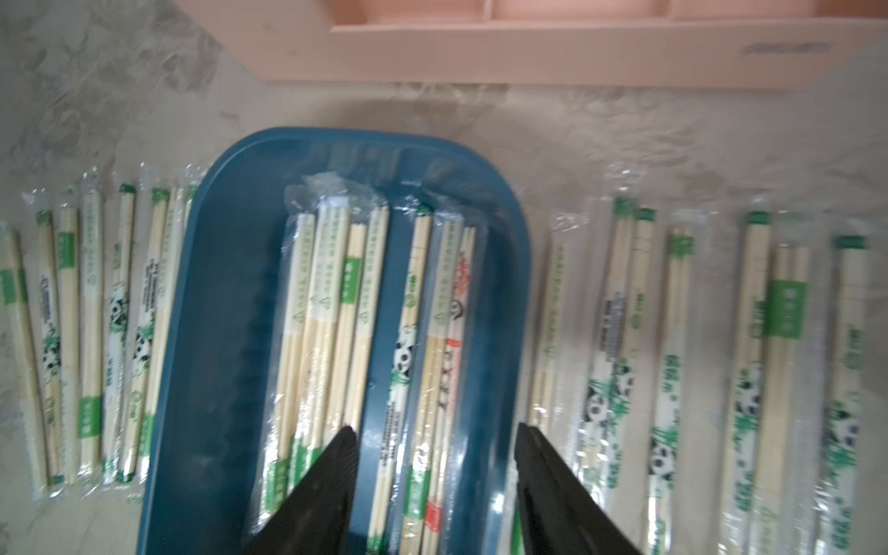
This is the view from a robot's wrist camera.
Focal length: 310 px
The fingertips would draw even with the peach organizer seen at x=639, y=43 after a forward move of 4.5 in.
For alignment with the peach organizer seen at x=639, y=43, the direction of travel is right.
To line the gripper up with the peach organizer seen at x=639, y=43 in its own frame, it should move 3.7 in right and 4.5 in up.
